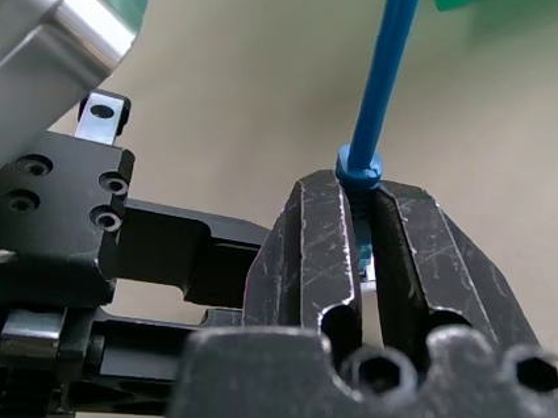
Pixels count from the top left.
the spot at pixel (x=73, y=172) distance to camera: 0.098 meters.
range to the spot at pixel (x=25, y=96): 0.066 meters.
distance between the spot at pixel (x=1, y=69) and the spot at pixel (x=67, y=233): 0.035 meters.
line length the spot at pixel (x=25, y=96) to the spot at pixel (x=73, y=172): 0.033 meters.
